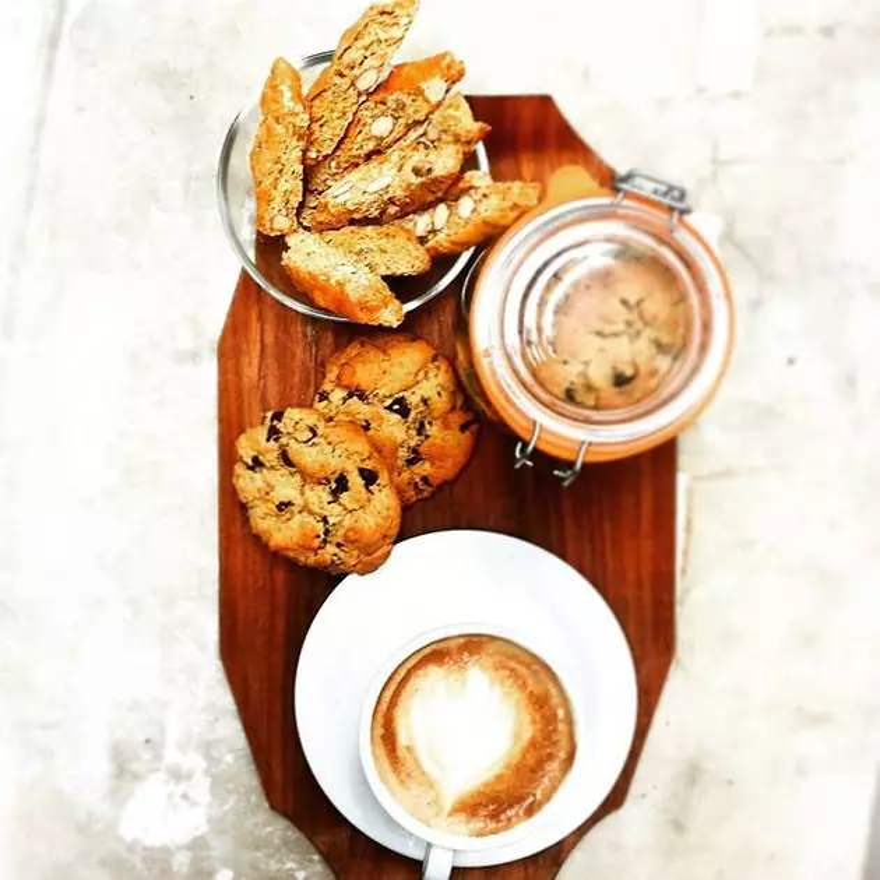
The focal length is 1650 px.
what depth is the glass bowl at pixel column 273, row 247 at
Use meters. 0.723 m
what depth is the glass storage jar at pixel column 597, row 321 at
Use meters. 0.650 m
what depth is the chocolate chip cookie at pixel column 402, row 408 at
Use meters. 0.719 m
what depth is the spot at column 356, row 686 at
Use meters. 0.714 m
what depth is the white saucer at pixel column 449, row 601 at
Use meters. 0.711 m
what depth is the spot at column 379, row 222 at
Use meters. 0.707 m
